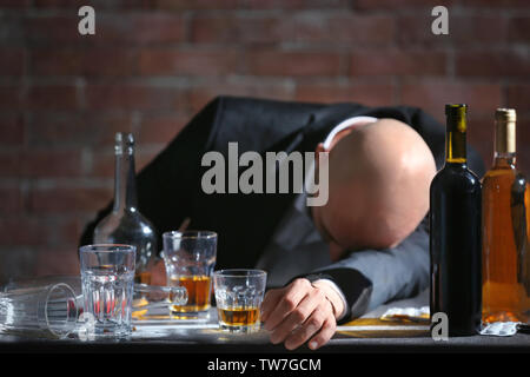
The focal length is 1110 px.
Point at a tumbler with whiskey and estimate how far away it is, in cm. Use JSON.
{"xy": [191, 270], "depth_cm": 164.2}
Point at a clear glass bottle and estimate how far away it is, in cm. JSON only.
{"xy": [128, 212], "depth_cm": 170.4}
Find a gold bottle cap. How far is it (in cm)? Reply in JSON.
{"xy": [505, 131], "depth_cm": 145.9}
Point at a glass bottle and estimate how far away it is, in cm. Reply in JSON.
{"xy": [456, 232], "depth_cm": 143.9}
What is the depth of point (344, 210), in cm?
168.1
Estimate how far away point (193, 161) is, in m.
2.492
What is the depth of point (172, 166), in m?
2.499
